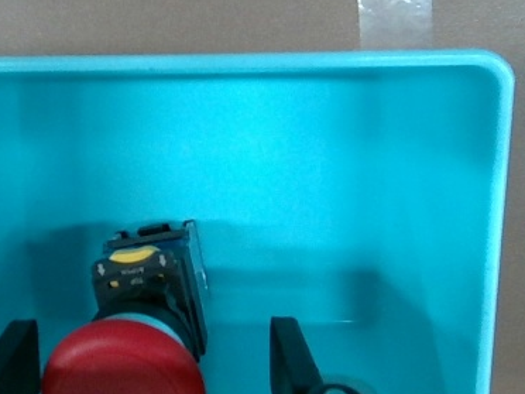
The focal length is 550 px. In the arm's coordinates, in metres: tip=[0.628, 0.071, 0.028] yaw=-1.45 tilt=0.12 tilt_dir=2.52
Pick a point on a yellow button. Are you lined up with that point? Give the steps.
Yellow button: at (133, 256)
Spot straight below the gripper: (154, 342)
Offset right in the picture: about -0.004 m
Offset up in the picture: about 0.030 m
Picture right, in the arm's axes = (cos(yaw), sin(yaw)) = (cos(-1.45), sin(-1.45)) = (0.121, -0.993)
Picture up, in the arm's axes = (-sin(yaw), cos(yaw)) = (0.993, 0.121)
Move = offset right * picture right + offset up * picture up = -0.004 * (0.121, -0.993) + 0.030 * (0.993, 0.121) = (0.029, 0.008) m
Target = tip + move = (0.628, 0.071) + (0.029, 0.008) = (0.657, 0.079) m
Length of the move = sqrt(0.029^2 + 0.008^2) = 0.030 m
Lined up (within 0.02 m)? 0.030 >= 0.02, so no
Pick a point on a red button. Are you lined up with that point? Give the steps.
Red button: at (123, 391)
Spot straight below the gripper: (154, 342)
Offset right in the picture: about 0.000 m
Offset up in the picture: about 0.014 m (measured in the arm's xy plane; from this camera angle, the point appears below the landing spot)
Picture right, in the arm's axes = (cos(yaw), sin(yaw)) = (cos(-1.45), sin(-1.45)) = (0.121, -0.993)
Picture up, in the arm's axes = (-sin(yaw), cos(yaw)) = (0.993, 0.121)
Move = offset right * picture right + offset up * picture up = 0.000 * (0.121, -0.993) + 0.014 * (0.993, 0.121) = (0.014, 0.002) m
Target = tip + move = (0.628, 0.071) + (0.014, 0.002) = (0.642, 0.073) m
Length of the move = sqrt(0.014^2 + 0.002^2) = 0.014 m
Lined up (within 0.02 m)? 0.014 < 0.02, so yes
